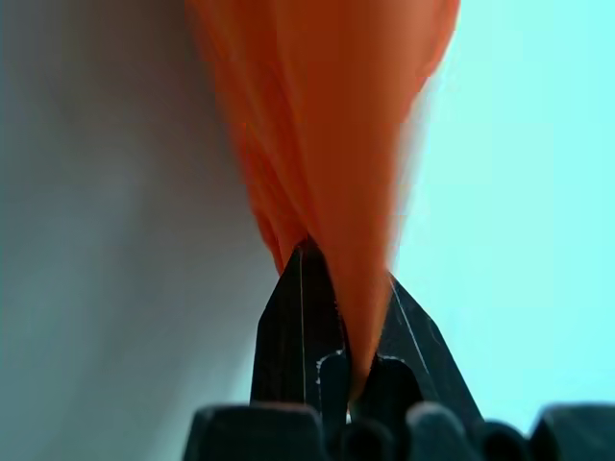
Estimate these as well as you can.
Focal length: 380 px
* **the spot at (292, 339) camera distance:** 6.1 centimetres
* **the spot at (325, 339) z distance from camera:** 6.1 centimetres
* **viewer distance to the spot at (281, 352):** 5.9 centimetres
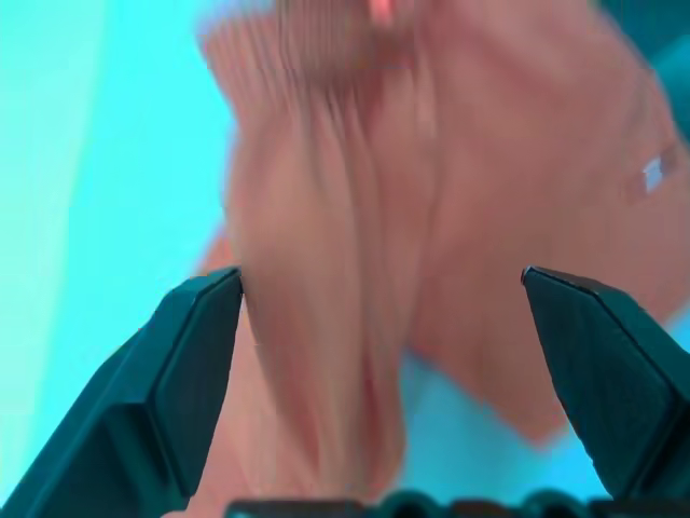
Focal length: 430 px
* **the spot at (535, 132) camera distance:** 19.1 centimetres
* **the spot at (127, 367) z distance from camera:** 6.6 centimetres
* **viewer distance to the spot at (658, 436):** 6.4 centimetres
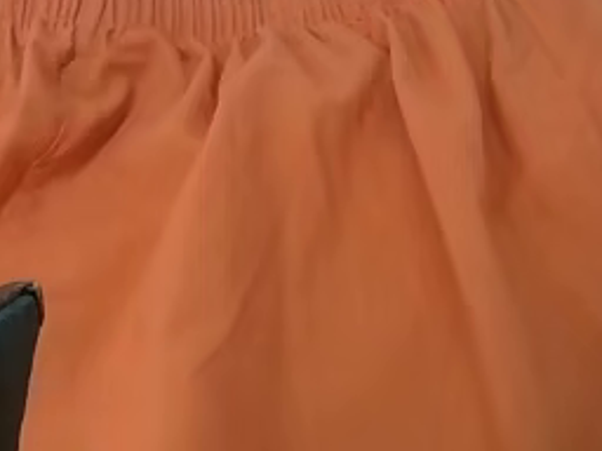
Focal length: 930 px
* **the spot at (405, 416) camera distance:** 18.6 centimetres
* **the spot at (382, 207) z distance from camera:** 20.8 centimetres
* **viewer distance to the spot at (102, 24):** 23.8 centimetres
